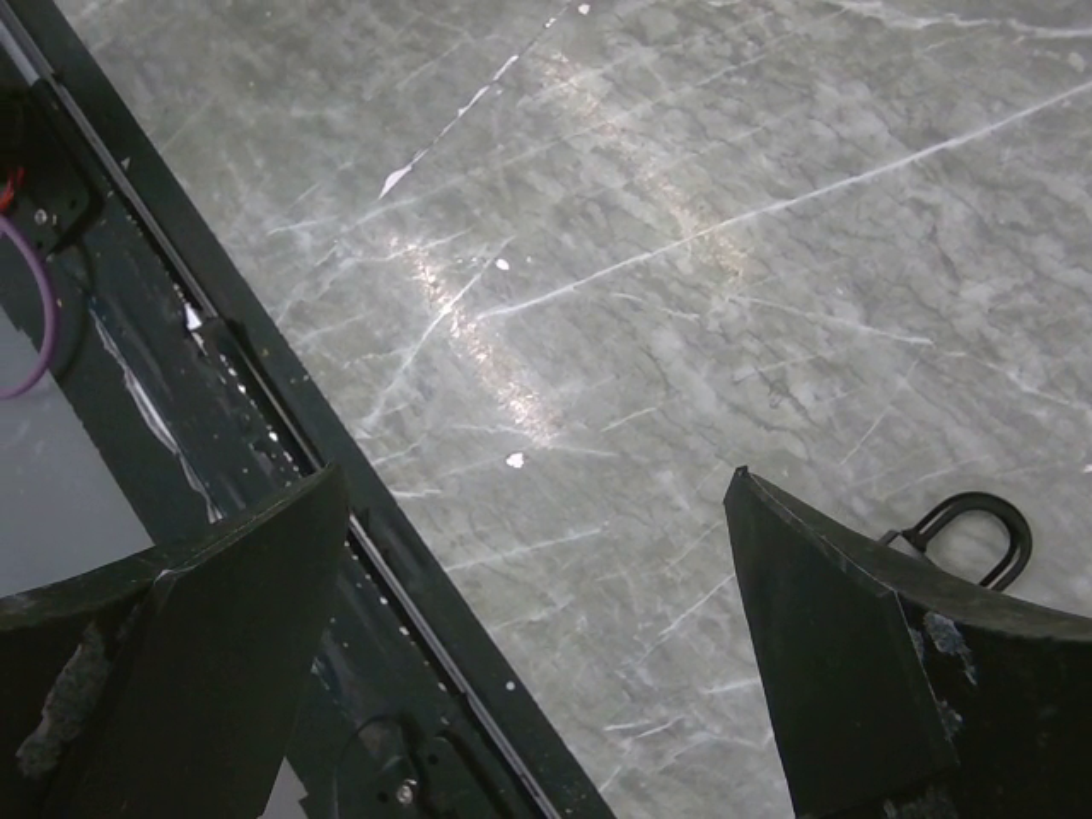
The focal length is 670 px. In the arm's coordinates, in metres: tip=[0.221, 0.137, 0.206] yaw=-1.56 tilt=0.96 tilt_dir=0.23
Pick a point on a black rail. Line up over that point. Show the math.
Black rail: pixel (256, 427)
Going straight down, the gripper lands at: (670, 460)
Gap right in the picture ≈ -0.254 m
Gap up in the picture ≈ 0.019 m
Picture right, in the arm's axes = (cos(yaw), sin(yaw)) = (cos(-1.56), sin(-1.56)) = (0.011, -1.000)
Picture up, in the arm's axes = (-sin(yaw), cos(yaw)) = (1.000, 0.011)
Move = gap right · picture right + gap up · picture up = -0.254 · (0.011, -1.000) + 0.019 · (1.000, 0.011) = (0.016, 0.254) m
Target = tip + move = (0.221, 0.137) + (0.016, 0.254) = (0.237, 0.391) m
Distance to move = √(0.016² + 0.254²) = 0.255 m
Already lined up (within 0.02 m)? 0.255 ≥ 0.02, so no
